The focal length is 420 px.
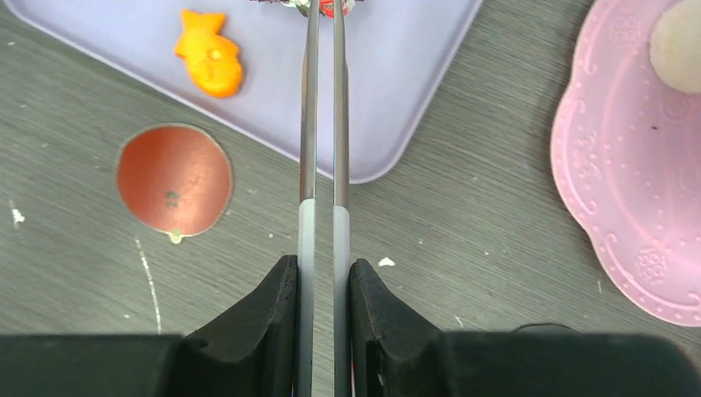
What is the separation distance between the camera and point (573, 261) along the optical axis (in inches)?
11.08

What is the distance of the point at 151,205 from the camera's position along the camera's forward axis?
0.966ft

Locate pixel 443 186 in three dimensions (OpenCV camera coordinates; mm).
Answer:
(62, -8, 284)

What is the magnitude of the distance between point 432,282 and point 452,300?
19mm

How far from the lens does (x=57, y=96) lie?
0.295 meters

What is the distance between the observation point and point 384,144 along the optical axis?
0.926 feet

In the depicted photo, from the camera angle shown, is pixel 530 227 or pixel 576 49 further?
pixel 530 227

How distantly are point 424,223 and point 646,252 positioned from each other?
0.460 ft

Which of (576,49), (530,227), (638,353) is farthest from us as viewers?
(530,227)

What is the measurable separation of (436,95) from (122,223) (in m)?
0.241

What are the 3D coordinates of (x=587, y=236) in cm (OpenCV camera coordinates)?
(15.7, 2.6, 28.0)

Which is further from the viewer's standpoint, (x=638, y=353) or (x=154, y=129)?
(x=154, y=129)

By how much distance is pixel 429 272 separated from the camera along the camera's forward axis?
28.7 cm

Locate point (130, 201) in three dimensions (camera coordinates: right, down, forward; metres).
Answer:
(-0.161, 0.002, 0.295)

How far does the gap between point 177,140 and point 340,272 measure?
0.214 metres

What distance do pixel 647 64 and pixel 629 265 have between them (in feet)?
0.414

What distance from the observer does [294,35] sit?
283 mm

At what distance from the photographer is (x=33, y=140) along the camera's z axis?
0.298 m

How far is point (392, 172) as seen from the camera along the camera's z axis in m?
0.285

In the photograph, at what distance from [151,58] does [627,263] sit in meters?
0.343

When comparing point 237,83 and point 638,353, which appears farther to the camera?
point 237,83

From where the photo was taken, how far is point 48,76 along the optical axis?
295 millimetres

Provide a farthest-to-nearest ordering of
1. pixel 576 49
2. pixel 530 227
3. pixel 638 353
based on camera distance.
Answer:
pixel 530 227 > pixel 576 49 > pixel 638 353
